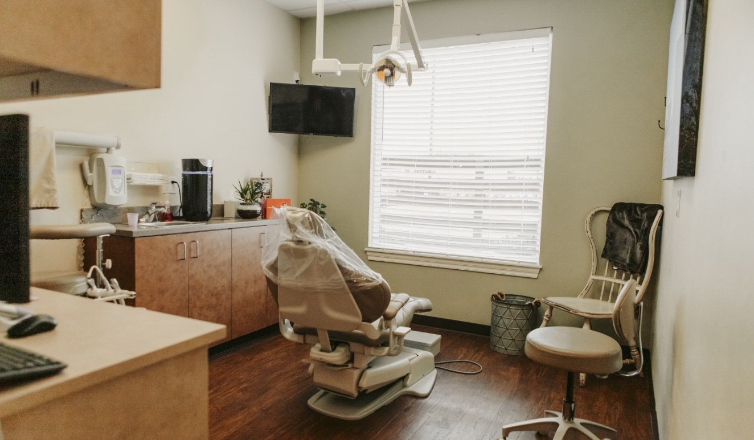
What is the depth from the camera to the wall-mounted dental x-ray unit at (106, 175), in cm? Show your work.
Opposite edges: (108, 151), (107, 207)
True span across the view ≈ 35.7 cm
Apparent span = √((108 − 107)² + (207 − 151)²) = 56 px
Focal length ≈ 460 px
Depth = focal length × true span / apparent span = 460 × 35.7 / 56 = 293.2 cm
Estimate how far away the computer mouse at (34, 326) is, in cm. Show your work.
Opposite edges: (6, 332), (55, 319)
True span across the view ≈ 11.7 cm
Apparent span = √((55 − 6)² + (332 − 319)²) = 51 px
Depth = focal length × true span / apparent span = 460 × 11.7 / 51 = 105.5 cm
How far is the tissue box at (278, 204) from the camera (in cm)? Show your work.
Opposite edges: (261, 205), (291, 205)
True span across the view ≈ 26.5 cm
Apparent span = 291 − 261 = 30 px
Depth = focal length × true span / apparent span = 460 × 26.5 / 30 = 406.3 cm
